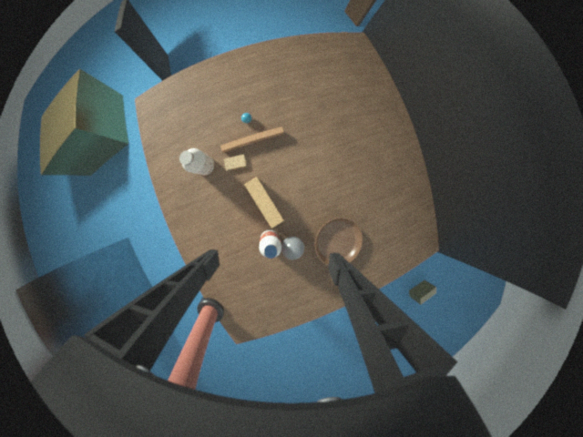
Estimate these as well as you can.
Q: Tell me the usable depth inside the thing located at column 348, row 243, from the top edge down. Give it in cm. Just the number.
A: 2.1
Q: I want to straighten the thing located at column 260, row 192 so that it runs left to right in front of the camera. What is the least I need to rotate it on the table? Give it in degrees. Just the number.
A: 59
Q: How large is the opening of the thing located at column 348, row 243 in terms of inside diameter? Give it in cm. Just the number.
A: 14.3
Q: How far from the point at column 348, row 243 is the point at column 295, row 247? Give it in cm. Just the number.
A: 17.8
